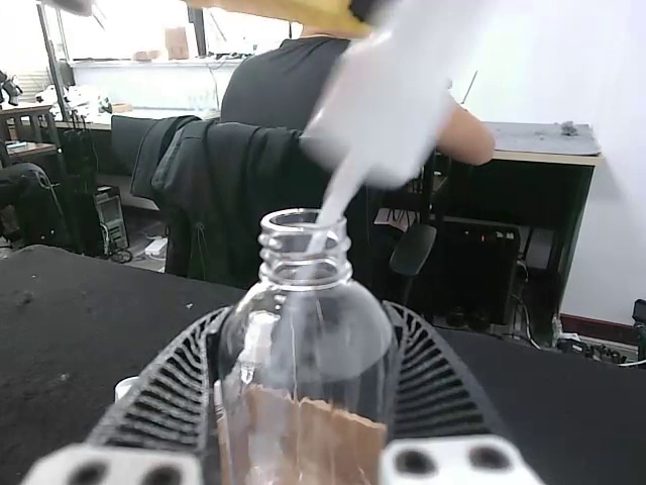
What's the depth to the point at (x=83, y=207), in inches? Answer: 95.5 in or so.
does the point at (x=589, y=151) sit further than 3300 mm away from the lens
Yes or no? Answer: no
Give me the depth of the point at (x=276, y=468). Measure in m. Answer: The camera is 0.110 m from the point at (x=276, y=468).
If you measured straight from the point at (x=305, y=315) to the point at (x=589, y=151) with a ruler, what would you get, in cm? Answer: I get 165.2 cm.
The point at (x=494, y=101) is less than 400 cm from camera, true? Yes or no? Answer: yes
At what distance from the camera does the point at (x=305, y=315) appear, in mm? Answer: 108 mm from the camera.
